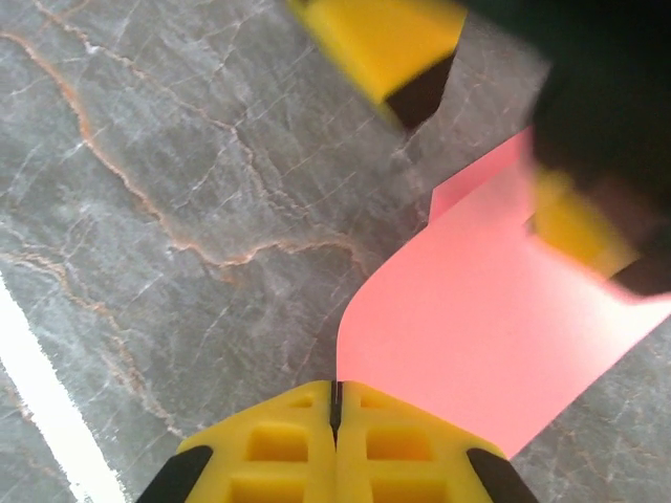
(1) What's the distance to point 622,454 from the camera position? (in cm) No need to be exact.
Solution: 17cm
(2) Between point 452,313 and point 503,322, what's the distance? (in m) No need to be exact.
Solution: 0.02m
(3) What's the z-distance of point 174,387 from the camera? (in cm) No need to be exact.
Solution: 13cm
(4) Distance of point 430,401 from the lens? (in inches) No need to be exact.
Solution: 6in
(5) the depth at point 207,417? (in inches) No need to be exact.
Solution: 5in
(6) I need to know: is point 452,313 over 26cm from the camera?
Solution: no
